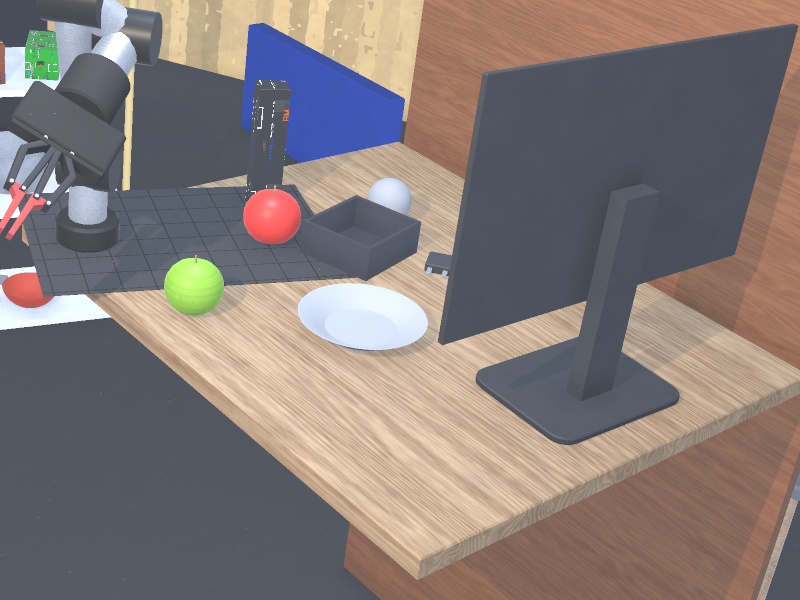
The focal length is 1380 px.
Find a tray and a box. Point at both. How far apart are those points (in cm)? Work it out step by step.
Tray: pixel (363, 229), depth ~ 201.2 cm
Box: pixel (268, 136), depth ~ 197.4 cm
Difference in the image plane ~ 18.8 cm
Depth difference = 201.2 - 197.4 = 3.8 cm
Total distance = sqrt(difference in the image plane**2 + depth difference**2) = sqrt(18.8**2 + 3.8**2) = 19.2 cm
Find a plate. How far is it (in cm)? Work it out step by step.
Position in the image: (362, 316)
Opposite edges: (299, 317), (426, 317)
Span in the image = 426 - 299 = 127 px
Real span ~ 16.5 cm
Distance from the camera = focal length * real span / span in the image = 1380 * 16.5 / 127 = 179.3 cm
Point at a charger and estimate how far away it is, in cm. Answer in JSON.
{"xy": [438, 264], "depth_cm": 192.7}
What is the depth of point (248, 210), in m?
1.909
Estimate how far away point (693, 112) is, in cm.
158.7
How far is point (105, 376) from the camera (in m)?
3.299
